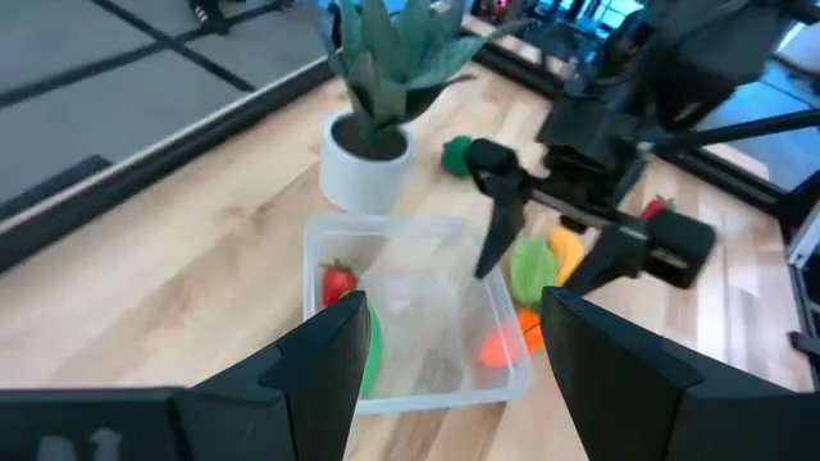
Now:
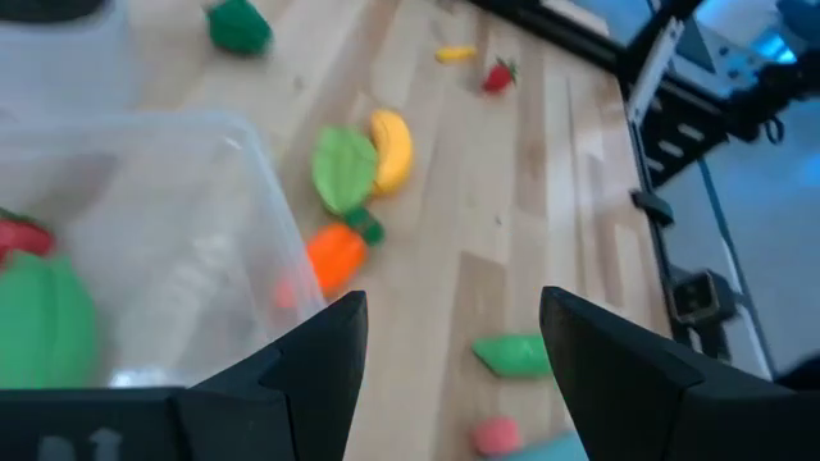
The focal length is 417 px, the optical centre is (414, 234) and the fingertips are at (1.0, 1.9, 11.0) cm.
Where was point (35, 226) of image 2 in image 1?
[354, 276]
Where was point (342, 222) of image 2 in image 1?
[528, 308]
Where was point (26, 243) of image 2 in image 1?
[349, 286]
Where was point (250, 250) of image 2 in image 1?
[466, 314]
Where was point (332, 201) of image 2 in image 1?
[521, 293]
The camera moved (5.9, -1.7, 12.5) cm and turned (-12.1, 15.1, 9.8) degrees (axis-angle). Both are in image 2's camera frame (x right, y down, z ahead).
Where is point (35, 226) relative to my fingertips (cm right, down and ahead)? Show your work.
Same point in image 1: (354, 276)
Lens distortion: small
With the camera's turn undone = (354, 276) rotated by (12.1, -15.1, -9.8) degrees = (236, 208)
Shift in x = 236 − 35 = 201 px
Pixels from centre = 236 − 414 = -178 px
Depth = (focal length × move right − pixels from centre × move ahead) ÷ shift = (417 × 5.9 − (-178) × 12.5) ÷ 201 = (2460.3 − (-2225)) ÷ 201 = 4685.3 ÷ 201 = 23.3 cm
Right of the camera ≈ -21.5 cm
Down from the camera ≈ -0.5 cm
Offset = (right, down, depth) − fingertips = (-21.5, -0.5, 23.3) − (1.0, 1.9, 11.0) = (-22.5, -2.4, 12.3) cm
Would the fingertips close on that exact spot? no
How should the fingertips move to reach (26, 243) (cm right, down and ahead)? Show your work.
Same point in image 1: (349, 286)
Lens distortion: small
With the camera's turn undone = (349, 286) rotated by (12.1, -15.1, -9.8) degrees = (233, 219)
Shift in x = 233 − 26 = 207 px
Pixels from centre = 233 − 414 = -181 px
Depth = (focal length × move right − pixels from centre × move ahead) ÷ shift = (417 × 5.9 − (-181) × 12.5) ÷ 207 = (2460.3 − (-2262.5)) ÷ 207 = 4722.8 ÷ 207 = 22.8 cm
Right of the camera ≈ -21.5 cm
Down from the camera ≈ 0.5 cm
Offset = (right, down, depth) − fingertips = (-21.5, 0.5, 22.8) − (1.0, 1.9, 11.0) = (-22.5, -1.4, 11.8) cm
Would the fingertips close on that exact spot? no
